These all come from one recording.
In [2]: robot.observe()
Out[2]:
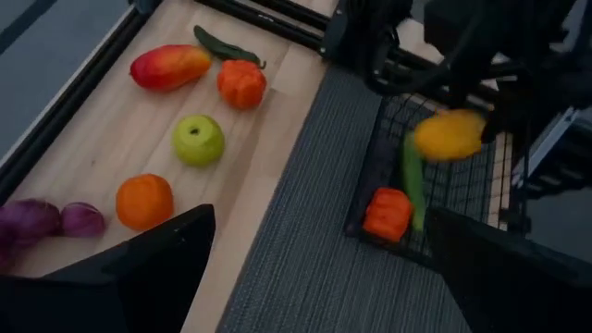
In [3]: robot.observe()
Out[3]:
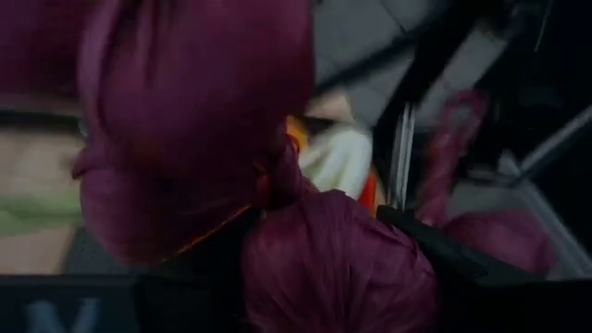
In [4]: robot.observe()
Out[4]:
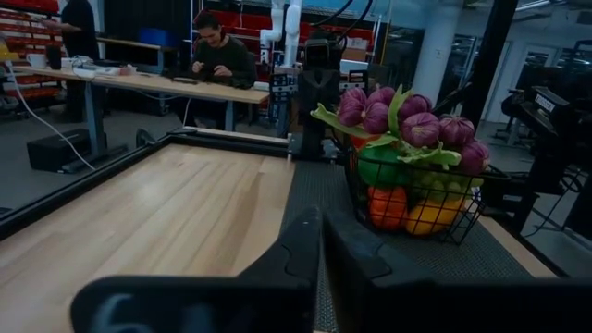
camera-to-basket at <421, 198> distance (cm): 45.9
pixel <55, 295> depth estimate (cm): 28.9
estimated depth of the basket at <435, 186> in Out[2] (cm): 51.9
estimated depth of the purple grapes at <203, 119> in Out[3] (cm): 7.6
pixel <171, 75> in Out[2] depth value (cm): 45.4
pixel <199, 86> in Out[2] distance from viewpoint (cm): 50.0
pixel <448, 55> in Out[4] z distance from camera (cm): 469.5
